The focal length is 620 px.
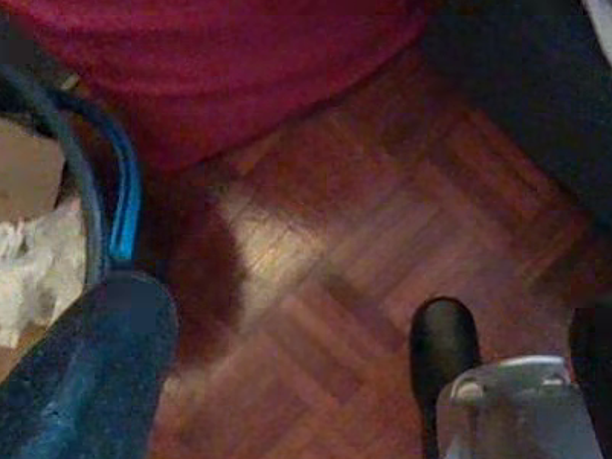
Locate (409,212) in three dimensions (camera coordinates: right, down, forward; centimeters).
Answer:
(10.7, -1.7, 63.9)

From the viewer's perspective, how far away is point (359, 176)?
64.8cm

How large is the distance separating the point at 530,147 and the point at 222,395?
1.317ft

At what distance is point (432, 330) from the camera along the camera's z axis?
610 mm

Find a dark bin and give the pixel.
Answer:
(106,176)

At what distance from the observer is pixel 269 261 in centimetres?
64.5

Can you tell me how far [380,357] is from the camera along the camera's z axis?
24.68 inches

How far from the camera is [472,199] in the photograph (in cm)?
63.5

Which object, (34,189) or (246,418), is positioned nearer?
(34,189)

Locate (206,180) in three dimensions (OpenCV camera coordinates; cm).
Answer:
(-10.4, -5.0, 65.7)

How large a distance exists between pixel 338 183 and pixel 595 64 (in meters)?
0.285

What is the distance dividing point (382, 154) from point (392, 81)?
3.05 inches

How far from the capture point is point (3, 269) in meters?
0.506

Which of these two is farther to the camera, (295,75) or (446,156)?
(446,156)

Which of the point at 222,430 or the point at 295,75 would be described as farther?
the point at 222,430

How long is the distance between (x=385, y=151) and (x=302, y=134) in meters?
0.088

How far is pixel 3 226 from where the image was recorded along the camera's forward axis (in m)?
0.506

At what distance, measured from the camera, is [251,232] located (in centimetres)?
65.0
